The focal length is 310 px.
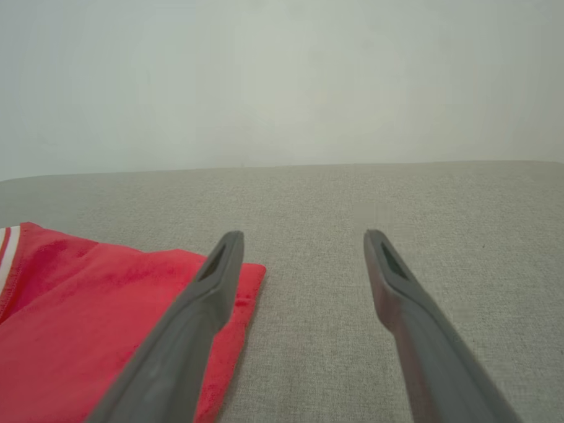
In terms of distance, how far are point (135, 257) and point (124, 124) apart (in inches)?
19.17

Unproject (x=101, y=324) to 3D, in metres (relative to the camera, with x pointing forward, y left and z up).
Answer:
(0.208, 0.116, -0.073)

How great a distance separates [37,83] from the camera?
0.63 metres

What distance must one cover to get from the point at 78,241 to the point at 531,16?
0.61m

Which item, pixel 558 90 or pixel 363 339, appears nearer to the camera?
pixel 363 339

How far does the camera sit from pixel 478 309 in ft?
0.66

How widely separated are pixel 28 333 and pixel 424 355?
0.25m

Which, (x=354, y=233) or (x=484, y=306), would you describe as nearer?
(x=484, y=306)

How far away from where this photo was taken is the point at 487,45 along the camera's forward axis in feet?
1.36

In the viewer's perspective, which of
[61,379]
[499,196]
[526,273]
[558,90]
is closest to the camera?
[61,379]

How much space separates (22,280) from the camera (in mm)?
238

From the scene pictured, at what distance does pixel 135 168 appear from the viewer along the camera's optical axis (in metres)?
0.68

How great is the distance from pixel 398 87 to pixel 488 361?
1.410 feet

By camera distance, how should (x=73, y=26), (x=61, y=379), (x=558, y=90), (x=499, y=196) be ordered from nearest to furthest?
1. (x=61, y=379)
2. (x=499, y=196)
3. (x=558, y=90)
4. (x=73, y=26)

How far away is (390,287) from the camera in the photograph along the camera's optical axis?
8.2cm

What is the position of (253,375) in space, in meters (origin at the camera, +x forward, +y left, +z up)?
(0.193, 0.018, -0.102)

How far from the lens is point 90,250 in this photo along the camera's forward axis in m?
0.27

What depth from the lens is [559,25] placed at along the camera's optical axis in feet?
1.23

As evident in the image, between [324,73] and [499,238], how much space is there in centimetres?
37.1

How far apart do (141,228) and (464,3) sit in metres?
0.52

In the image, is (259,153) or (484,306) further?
(259,153)

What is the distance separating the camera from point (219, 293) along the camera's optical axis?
84mm

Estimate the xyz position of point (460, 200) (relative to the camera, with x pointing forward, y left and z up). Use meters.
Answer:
(0.309, -0.191, 0.012)
